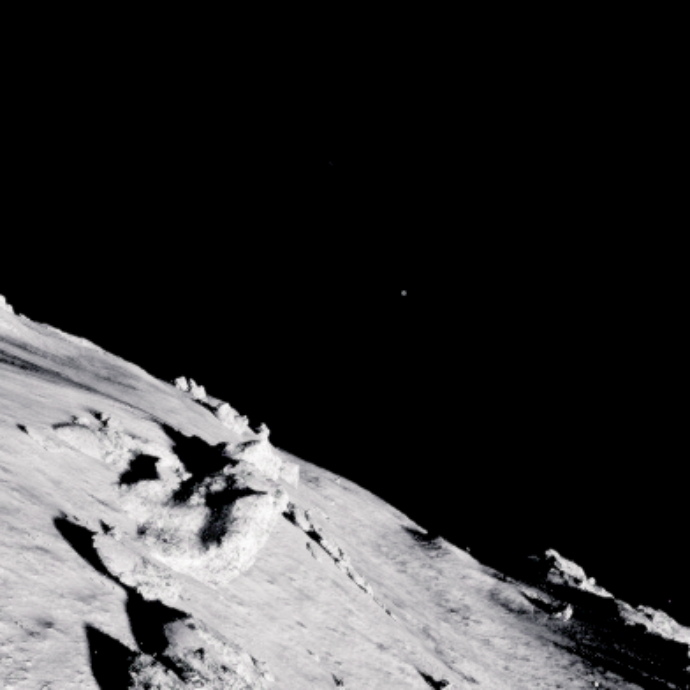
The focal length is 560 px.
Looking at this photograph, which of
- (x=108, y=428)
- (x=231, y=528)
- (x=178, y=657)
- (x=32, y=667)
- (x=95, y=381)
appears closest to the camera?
(x=32, y=667)

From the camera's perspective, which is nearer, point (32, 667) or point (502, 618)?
point (32, 667)

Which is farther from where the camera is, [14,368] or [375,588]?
[375,588]

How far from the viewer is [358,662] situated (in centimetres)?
1601

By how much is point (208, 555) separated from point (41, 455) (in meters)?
4.40

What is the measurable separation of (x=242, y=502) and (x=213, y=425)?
172ft

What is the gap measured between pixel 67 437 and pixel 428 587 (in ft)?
193

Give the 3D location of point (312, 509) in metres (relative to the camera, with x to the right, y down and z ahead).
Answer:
(-3.41, 16.79, 55.77)

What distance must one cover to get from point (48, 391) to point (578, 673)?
205 ft

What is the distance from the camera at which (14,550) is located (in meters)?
7.99

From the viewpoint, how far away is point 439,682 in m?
19.0

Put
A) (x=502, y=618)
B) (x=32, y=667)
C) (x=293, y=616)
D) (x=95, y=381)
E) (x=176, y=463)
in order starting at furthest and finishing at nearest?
(x=502, y=618)
(x=95, y=381)
(x=176, y=463)
(x=293, y=616)
(x=32, y=667)

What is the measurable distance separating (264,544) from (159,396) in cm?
4117

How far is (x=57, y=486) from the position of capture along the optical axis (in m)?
11.3

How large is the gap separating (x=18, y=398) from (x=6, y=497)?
6713 mm

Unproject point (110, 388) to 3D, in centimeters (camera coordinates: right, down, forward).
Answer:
(-1883, 361, 4379)

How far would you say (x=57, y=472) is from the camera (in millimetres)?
11954

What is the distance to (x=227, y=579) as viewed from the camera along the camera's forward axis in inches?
519

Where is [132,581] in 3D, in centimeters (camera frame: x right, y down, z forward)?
(-358, 402, 910)

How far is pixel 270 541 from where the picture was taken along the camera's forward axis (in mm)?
19345

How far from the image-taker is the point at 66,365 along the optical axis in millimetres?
44787

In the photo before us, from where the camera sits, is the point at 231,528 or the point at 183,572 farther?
the point at 231,528

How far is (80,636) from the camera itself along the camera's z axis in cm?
708
